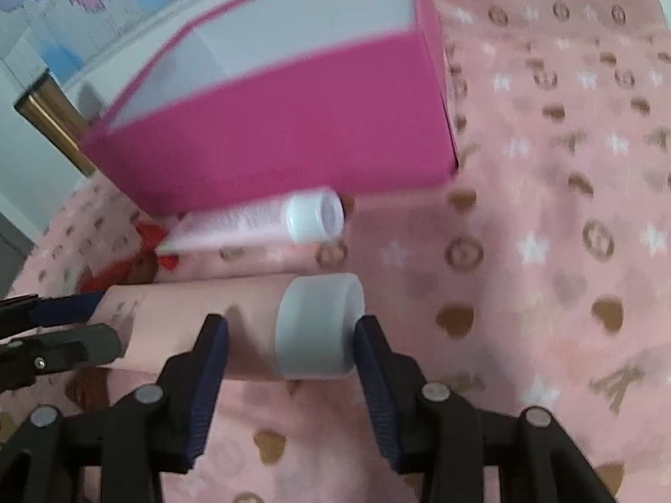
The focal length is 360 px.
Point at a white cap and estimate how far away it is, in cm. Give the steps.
Location: (320, 311)
Opposite edges: (319, 275), (319, 378)
Span in the image = 378 - 275 = 103 px
True span: about 3.6 cm
Distance = focal length * true span / span in the image = 360 * 3.6 / 103 = 12.6 cm
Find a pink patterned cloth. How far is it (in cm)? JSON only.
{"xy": [588, 271], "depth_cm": 13.0}
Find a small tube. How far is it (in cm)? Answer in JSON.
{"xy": [307, 215], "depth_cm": 20.5}
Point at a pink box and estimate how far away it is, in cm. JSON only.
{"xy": [314, 80], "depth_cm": 16.9}
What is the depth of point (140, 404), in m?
0.071
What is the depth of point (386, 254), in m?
0.198
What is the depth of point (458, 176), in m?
0.207
